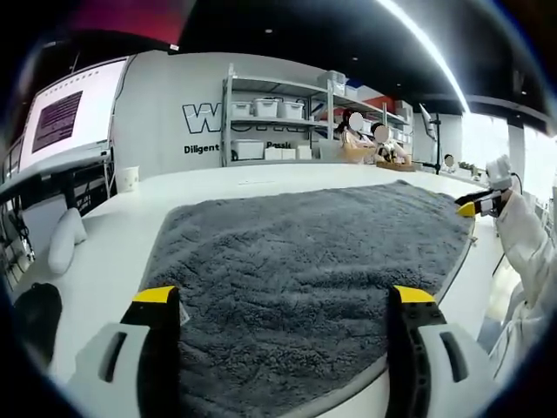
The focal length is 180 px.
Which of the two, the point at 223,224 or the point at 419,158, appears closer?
the point at 223,224

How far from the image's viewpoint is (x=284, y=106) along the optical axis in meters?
2.212

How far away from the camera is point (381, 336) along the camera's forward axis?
74mm

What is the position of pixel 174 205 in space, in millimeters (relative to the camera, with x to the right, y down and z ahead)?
(-215, -7, 324)

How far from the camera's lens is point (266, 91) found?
250.2 cm

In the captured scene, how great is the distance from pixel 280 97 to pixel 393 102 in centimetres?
374.0

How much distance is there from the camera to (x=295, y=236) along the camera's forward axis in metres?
0.201

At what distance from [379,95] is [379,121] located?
1.060 metres

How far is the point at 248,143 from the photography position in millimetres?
2348

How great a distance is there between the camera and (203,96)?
220.1cm

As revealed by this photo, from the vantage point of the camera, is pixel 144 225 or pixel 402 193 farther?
pixel 402 193

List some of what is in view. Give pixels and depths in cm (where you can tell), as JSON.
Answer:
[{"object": "big white table", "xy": [113, 235]}, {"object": "grey towel", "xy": [305, 261], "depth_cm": 15.5}]

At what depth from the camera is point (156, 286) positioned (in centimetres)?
10.7

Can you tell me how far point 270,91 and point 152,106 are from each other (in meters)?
1.824

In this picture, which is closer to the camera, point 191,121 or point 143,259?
point 143,259

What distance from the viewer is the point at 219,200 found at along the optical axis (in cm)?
32.7

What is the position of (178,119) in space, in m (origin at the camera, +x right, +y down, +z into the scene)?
(-1.508, -1.298, 2.151)

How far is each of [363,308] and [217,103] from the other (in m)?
2.973
